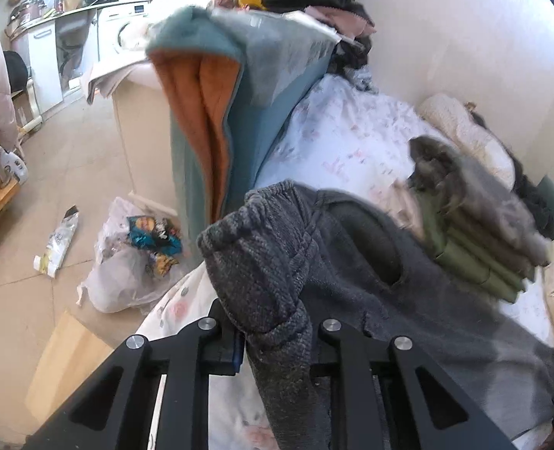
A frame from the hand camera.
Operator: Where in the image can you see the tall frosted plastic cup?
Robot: not in the image
Operator: Where in the image can you see the bed?
Robot: (336, 144)
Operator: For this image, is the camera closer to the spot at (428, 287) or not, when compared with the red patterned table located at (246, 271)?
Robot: no red patterned table in this image
Operator: At which pixel can you see any grey pants, and how far away, in inches?
Robot: (363, 278), 7.4 inches
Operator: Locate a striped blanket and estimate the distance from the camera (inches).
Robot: striped blanket not visible
Operator: Is the teal-and-orange blanket located at (208, 118) farther from the camera than the spot at (373, 34), or is it the other way around?
Robot: the spot at (373, 34)
